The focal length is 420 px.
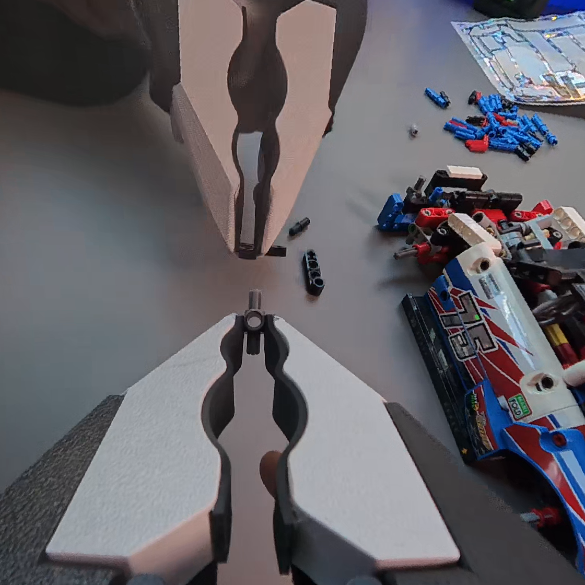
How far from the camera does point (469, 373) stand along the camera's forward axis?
0.698 feet

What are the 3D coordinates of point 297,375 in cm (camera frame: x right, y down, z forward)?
(0.1, 2.2, 10.2)

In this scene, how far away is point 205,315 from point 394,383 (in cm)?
10.3

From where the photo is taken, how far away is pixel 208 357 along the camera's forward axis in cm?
10.6

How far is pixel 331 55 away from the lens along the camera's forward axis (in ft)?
0.626

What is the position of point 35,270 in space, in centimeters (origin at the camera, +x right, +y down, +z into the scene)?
(-13.0, -0.8, 20.6)

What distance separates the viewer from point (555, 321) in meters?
0.211

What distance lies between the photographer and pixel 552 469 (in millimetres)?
160

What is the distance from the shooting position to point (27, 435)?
0.509 ft

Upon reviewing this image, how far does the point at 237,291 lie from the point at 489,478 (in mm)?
154

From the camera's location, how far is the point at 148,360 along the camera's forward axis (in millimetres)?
190

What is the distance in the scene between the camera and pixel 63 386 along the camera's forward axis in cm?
17.2

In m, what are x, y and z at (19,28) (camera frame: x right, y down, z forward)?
(-0.183, -0.169, 0.296)

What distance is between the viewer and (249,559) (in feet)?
0.482
